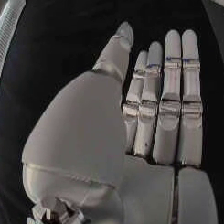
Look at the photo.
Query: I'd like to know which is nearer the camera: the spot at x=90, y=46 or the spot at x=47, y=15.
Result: The spot at x=90, y=46.
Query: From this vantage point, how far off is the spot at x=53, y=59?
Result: Approx. 79.1 cm.
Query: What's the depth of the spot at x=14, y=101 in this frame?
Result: Approx. 84.4 cm.
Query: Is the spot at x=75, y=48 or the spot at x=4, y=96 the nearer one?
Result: The spot at x=75, y=48.
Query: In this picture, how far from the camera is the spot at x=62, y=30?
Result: Approx. 81.5 cm.
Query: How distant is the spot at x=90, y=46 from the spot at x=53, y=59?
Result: Approx. 29.6 cm.
